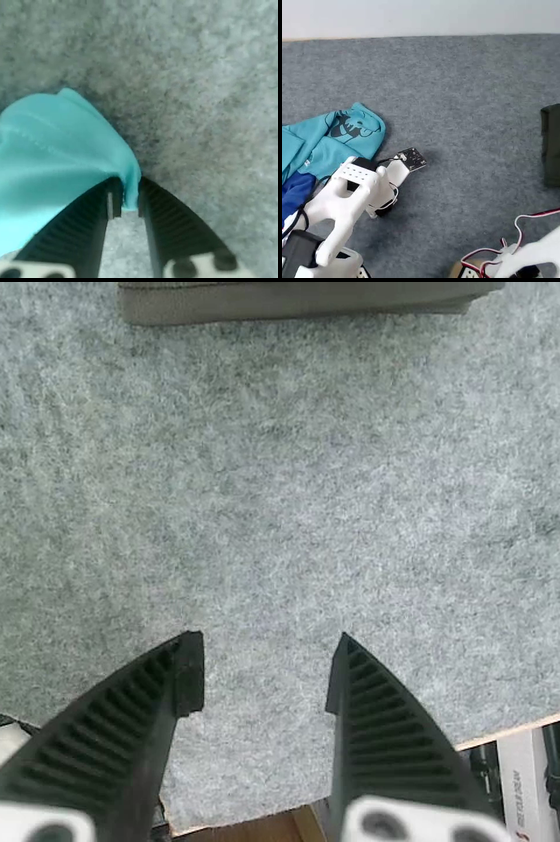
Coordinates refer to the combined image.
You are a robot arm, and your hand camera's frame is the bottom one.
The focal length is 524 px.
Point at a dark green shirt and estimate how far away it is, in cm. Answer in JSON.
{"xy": [295, 301], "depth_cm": 19.0}
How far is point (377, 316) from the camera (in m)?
0.21
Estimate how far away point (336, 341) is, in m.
0.21
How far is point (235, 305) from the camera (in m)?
0.19
